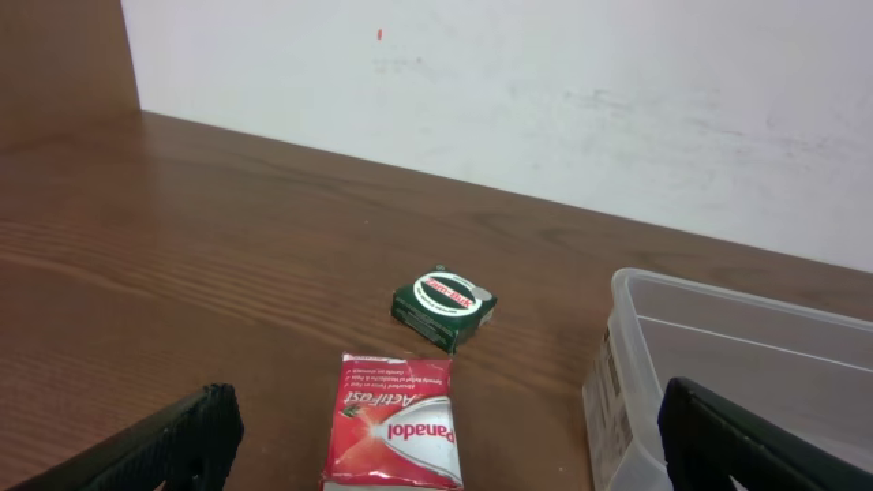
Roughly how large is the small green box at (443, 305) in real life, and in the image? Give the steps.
Actual span ≈ 6.2 cm
Opposite edges: (410, 284), (476, 327)
Span in pixels = √((476 − 410)² + (327 − 284)²) = 79 px
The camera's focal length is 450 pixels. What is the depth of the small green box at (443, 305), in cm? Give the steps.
Distance from the camera = focal length × actual span / span in pixels = 450 × 6.2 / 79 = 35.3 cm
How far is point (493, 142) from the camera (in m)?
0.59
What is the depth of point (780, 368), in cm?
31.0
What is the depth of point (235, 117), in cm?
63.9
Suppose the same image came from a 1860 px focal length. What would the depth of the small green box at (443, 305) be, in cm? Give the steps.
Distance from the camera = focal length × actual span / span in pixels = 1860 × 6.2 / 79 = 146.0 cm
